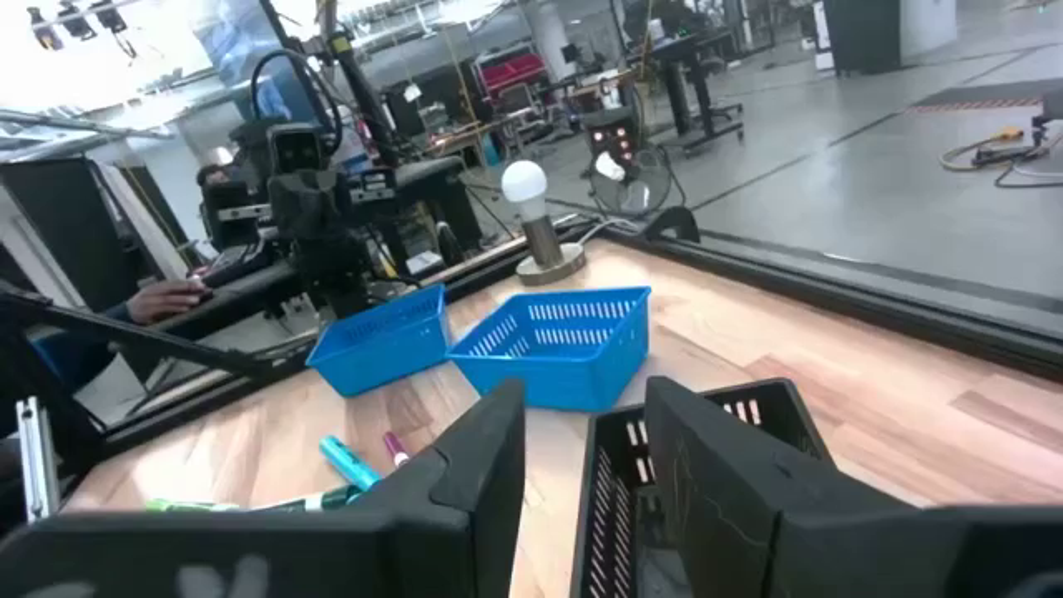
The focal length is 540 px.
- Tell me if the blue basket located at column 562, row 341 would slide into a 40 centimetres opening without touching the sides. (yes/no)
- Yes.
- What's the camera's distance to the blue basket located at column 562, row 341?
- 51.6 centimetres.
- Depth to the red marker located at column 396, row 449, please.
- 45.3 centimetres.
